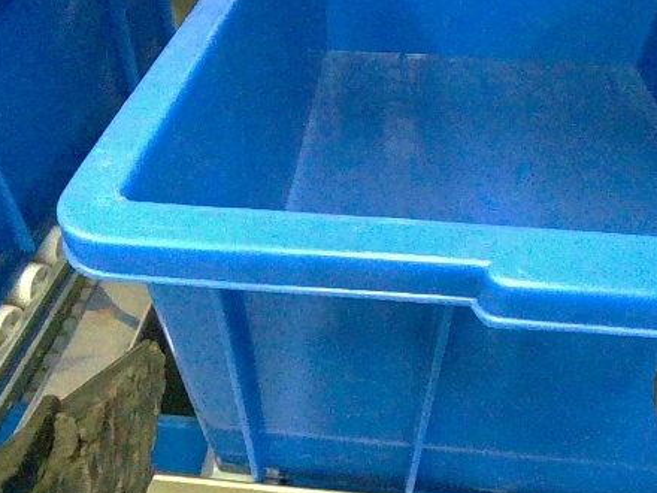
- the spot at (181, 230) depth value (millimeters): 147
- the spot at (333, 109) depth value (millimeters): 526
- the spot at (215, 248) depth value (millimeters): 144
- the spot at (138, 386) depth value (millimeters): 91
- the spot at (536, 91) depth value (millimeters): 544
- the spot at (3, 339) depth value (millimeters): 362
